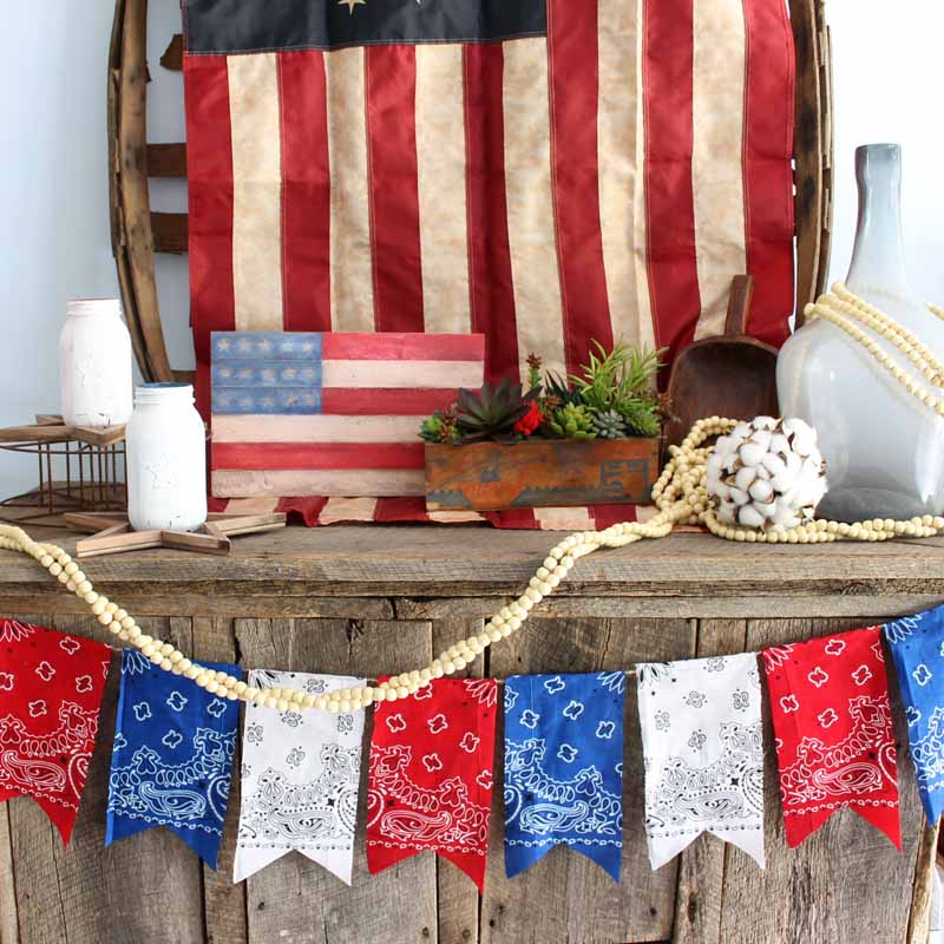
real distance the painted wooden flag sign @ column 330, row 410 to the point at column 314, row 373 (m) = 0.05
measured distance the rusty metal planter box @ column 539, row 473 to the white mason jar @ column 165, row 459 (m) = 0.44
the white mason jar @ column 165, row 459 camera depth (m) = 1.79
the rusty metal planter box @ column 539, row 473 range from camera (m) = 1.92
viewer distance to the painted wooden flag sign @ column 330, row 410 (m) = 2.02
